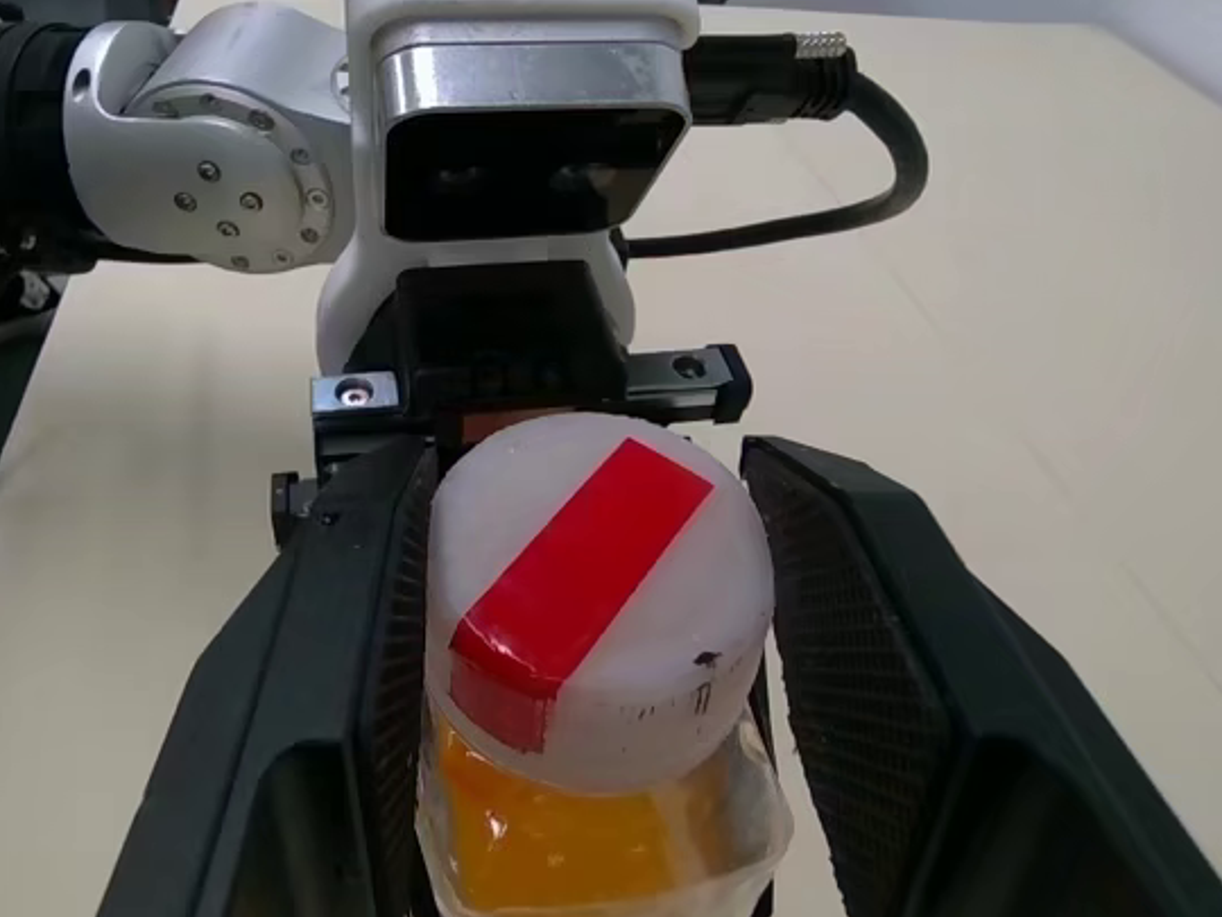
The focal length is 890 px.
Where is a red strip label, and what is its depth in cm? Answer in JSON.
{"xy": [539, 619], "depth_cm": 8.3}
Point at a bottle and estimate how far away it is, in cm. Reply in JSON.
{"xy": [598, 786], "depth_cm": 8.7}
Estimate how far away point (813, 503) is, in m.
0.084
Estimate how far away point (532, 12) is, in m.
0.109
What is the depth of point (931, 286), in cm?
43.9
